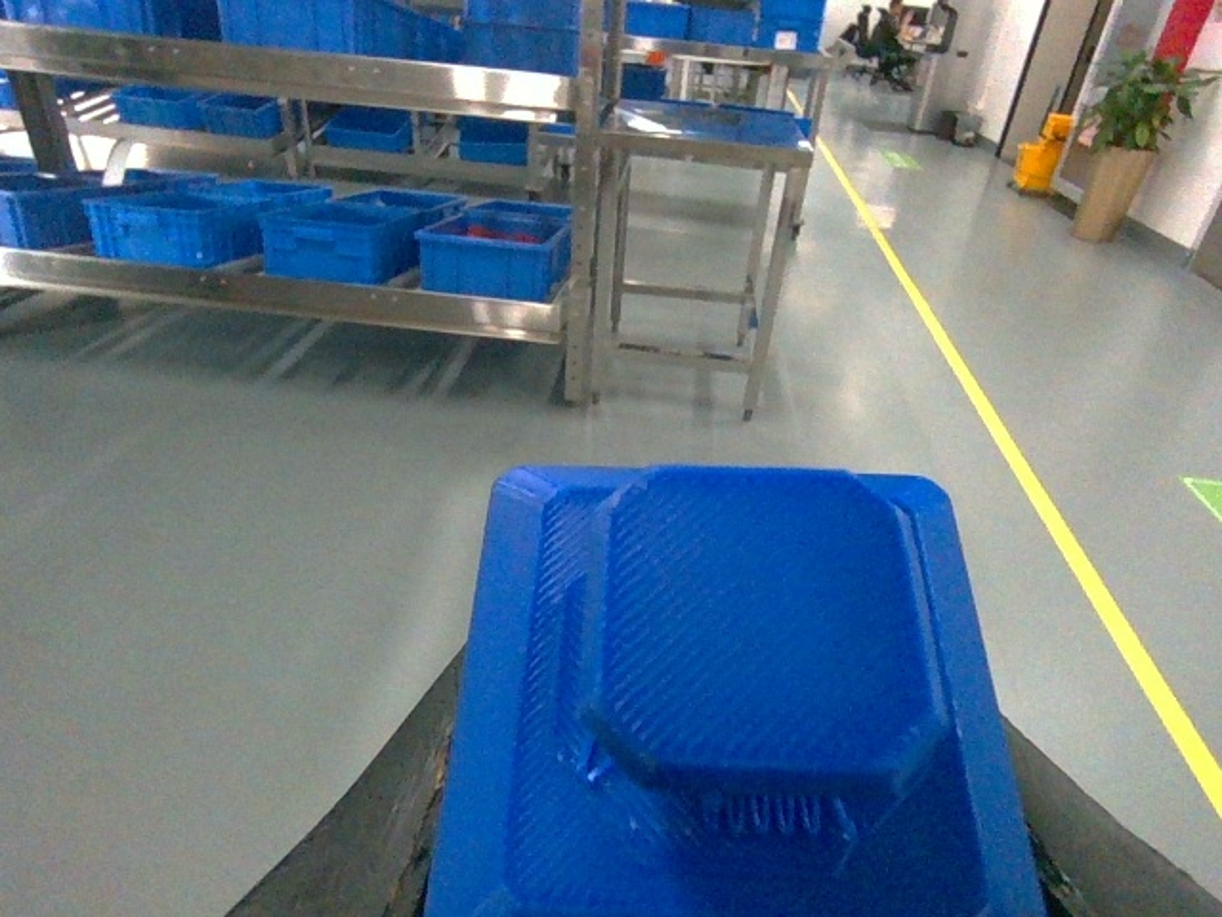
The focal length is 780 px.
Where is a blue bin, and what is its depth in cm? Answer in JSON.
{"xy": [707, 726], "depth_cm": 6.1}
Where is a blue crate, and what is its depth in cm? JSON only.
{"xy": [503, 268], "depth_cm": 200.5}
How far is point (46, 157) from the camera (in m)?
2.611
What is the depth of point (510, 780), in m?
0.063
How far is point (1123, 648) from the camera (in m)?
1.628
